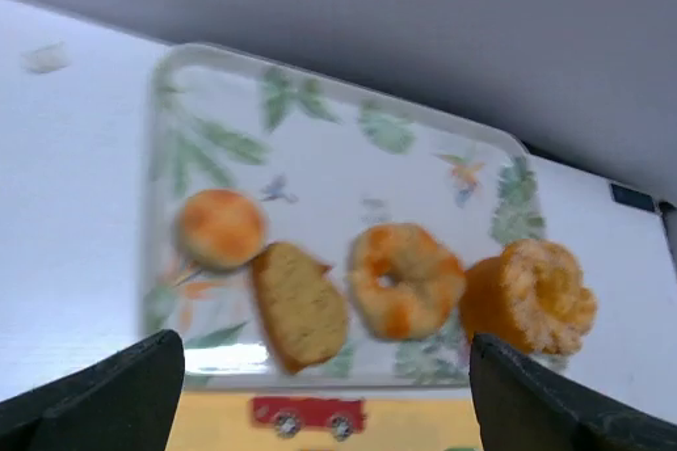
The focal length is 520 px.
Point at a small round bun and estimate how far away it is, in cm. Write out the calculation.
Position in the image: (219, 227)
Opposite edges: (177, 229), (265, 229)
Apparent span = 265 - 177 = 88 px
Actual span ~ 6.5 cm
Depth = focal length * actual span / apparent span = 520 * 6.5 / 88 = 38.4 cm
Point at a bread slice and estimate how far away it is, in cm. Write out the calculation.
Position in the image: (305, 316)
Opposite edges: (276, 243), (323, 361)
Apparent span = sqrt((323 - 276)**2 + (361 - 243)**2) = 127 px
Actual span ~ 9.9 cm
Depth = focal length * actual span / apparent span = 520 * 9.9 / 127 = 40.5 cm
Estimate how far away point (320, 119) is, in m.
0.484
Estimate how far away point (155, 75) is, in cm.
42.0
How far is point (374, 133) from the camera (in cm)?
51.1
